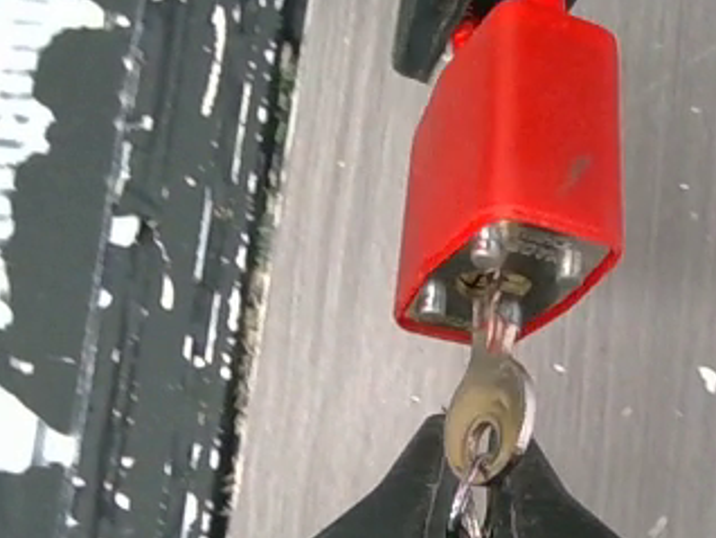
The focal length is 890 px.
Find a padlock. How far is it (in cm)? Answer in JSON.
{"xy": [516, 187], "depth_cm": 9.3}
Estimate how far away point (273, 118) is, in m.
0.385
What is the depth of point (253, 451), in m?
0.369
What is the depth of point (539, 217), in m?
0.093
